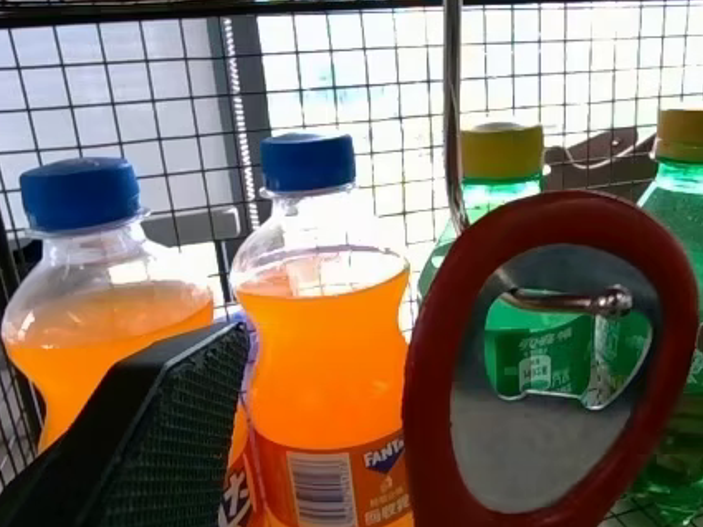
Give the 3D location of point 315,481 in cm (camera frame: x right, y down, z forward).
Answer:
(-1.2, 7.1, 21.1)

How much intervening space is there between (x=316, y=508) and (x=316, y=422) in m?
0.032

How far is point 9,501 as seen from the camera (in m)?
0.063

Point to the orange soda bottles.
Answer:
[323, 395]

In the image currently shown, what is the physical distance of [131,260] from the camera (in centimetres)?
19.5

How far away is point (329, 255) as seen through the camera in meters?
0.206

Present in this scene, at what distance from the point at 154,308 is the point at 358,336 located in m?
0.060

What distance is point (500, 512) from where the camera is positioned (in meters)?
0.089

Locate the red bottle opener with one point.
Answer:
(526, 445)

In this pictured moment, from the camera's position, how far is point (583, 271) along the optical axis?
0.285 feet

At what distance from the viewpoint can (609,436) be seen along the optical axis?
0.297 feet

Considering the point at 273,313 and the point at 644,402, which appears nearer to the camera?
the point at 644,402

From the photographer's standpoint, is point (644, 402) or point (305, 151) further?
point (305, 151)

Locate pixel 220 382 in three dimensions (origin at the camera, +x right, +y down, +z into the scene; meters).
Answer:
(-0.017, 0.016, 0.089)

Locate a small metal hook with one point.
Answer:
(452, 98)

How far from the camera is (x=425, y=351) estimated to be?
8.7 centimetres

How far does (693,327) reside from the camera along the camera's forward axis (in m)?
0.087

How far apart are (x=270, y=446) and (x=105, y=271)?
7.6 cm

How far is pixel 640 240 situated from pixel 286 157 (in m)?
0.136
